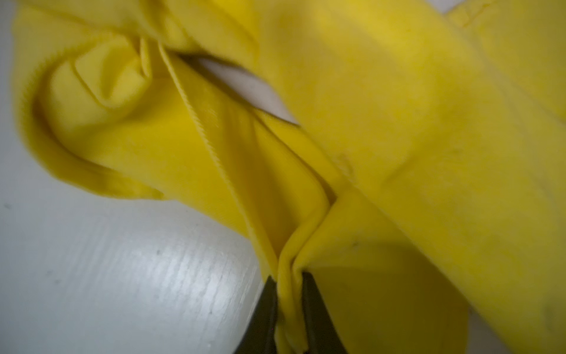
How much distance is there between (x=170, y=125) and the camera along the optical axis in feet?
0.338

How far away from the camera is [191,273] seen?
0.110m

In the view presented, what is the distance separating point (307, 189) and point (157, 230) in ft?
0.284

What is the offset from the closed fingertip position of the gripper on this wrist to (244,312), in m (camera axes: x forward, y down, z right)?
(0.015, 0.021, -0.024)

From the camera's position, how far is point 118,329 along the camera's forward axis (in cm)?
10.2

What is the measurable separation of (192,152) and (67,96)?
58 mm

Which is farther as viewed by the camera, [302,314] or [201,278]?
[201,278]

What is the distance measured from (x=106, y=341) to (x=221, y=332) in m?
0.057

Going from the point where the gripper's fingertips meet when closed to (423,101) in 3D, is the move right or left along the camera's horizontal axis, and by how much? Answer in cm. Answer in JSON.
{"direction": "right", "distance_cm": 6.4}

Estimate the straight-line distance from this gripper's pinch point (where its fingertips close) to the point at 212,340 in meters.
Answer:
0.053

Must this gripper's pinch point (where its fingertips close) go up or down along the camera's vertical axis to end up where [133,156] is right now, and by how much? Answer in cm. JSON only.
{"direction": "up", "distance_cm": 5.9}

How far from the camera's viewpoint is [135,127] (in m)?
0.100

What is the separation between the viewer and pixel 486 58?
10.0 cm

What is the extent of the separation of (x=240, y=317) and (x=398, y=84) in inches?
5.49

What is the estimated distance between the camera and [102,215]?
0.359 ft

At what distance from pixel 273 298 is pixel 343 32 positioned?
0.389ft

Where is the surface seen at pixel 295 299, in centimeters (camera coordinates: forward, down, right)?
(8.2, 4.8, 0.4)

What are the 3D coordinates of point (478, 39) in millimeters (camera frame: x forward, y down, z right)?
(103, -66, 100)

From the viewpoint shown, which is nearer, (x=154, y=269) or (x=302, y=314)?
(x=302, y=314)

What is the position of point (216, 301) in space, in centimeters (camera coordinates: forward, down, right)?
(10.9, 6.5, -3.8)

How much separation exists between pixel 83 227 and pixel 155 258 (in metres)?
0.043

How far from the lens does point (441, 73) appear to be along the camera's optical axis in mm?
95

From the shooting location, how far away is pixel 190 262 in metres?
0.111

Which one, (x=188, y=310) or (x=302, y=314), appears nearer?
(x=302, y=314)

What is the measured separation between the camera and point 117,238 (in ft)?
0.358
